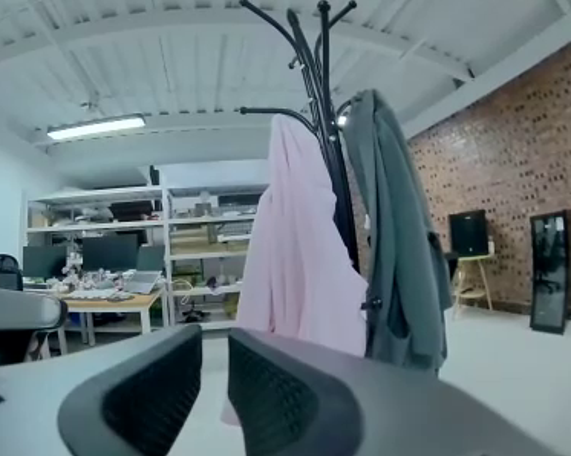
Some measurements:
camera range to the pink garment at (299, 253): 0.353 m
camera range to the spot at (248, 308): 0.397 m
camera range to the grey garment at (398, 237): 0.391 m
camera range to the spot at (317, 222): 0.348 m
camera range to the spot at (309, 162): 0.383 m
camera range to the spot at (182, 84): 2.003 m
